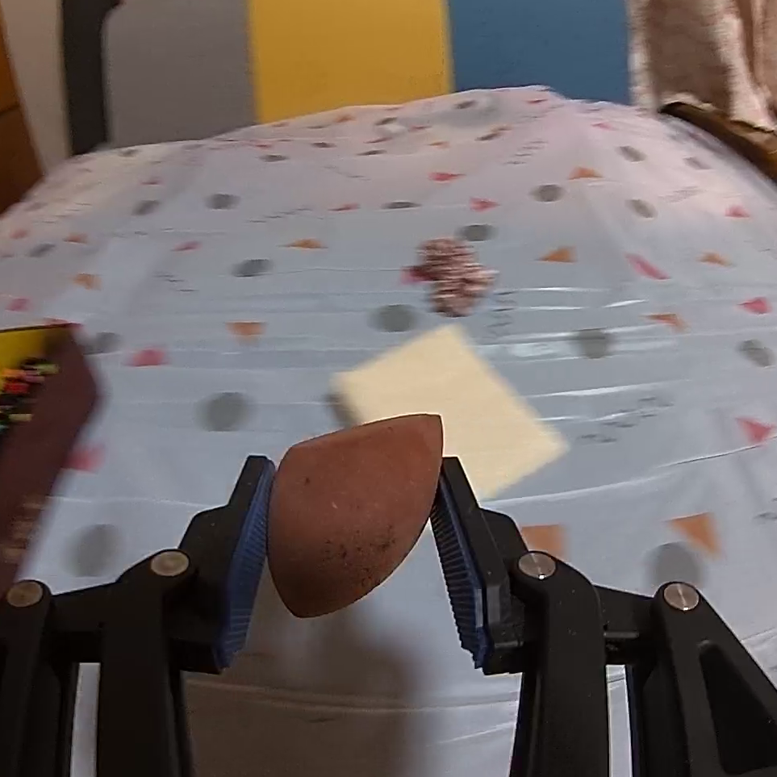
Operator: Estimate the camera's range to the matte brown teardrop sponge. [millimetres]
Robot: 98 mm
Operator: Looking at the matte brown teardrop sponge, how wide is it, in millimetres?
Robot: 34 mm
